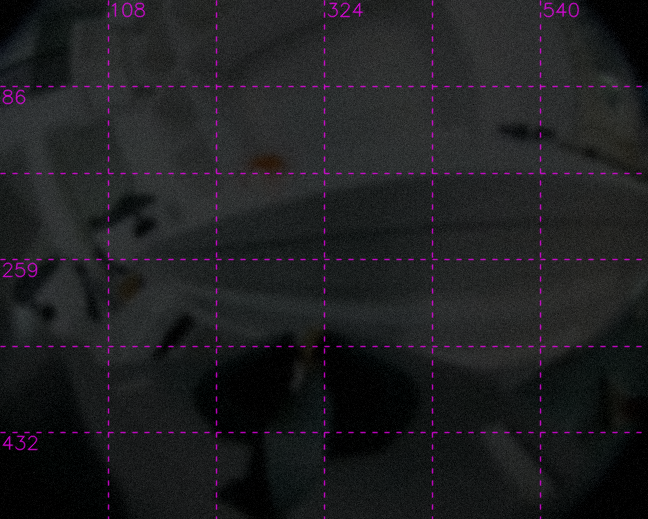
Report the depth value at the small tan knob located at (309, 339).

10.0 cm

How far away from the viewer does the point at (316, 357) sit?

9.5 cm

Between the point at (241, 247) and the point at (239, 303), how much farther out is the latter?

3.4 cm

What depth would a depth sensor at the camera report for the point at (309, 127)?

48.4 cm

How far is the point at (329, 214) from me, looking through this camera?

6.2 cm

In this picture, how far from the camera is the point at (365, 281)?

8.4 cm

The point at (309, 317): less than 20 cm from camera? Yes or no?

yes

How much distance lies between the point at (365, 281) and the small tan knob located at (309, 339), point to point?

5.3 cm

